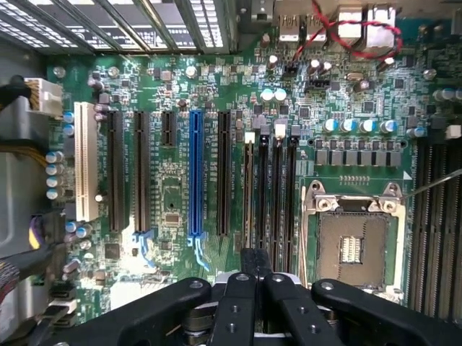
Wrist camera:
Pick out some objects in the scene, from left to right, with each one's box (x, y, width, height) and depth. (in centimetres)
white power connector: [22, 78, 41, 41]; 19.2 cm
green motherboard: [48, 20, 411, 302]; 21.0 cm

